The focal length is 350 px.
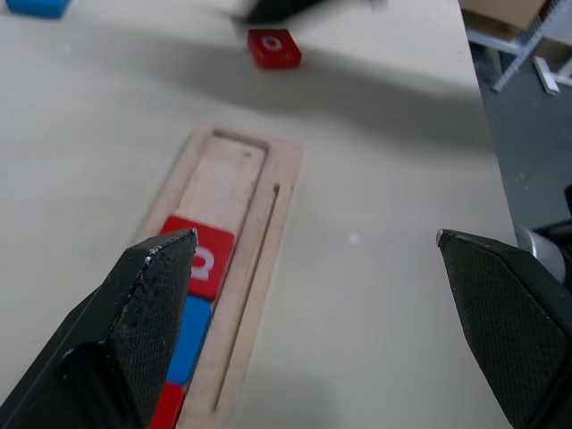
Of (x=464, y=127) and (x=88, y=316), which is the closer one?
(x=88, y=316)

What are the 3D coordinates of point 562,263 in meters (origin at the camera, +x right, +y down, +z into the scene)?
(0.222, 0.038, 0.277)

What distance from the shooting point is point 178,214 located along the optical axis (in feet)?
0.531

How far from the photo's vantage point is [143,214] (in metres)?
0.162

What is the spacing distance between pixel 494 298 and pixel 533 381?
0.056ft

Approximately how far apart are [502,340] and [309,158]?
0.462ft

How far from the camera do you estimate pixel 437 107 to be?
0.245 metres

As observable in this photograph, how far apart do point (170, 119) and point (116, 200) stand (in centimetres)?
5.8

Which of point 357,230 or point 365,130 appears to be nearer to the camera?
point 357,230

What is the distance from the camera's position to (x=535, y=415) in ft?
0.208

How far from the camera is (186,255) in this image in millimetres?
97

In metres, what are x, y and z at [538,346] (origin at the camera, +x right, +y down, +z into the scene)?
(0.046, 0.024, 0.063)

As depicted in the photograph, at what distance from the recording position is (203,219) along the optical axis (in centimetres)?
16.4

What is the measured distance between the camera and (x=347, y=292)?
159 millimetres

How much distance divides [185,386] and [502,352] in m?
0.101

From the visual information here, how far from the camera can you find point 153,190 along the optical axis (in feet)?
0.558

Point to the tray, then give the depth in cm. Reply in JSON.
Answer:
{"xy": [233, 259], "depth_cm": 15.6}

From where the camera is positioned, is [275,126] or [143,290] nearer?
[143,290]
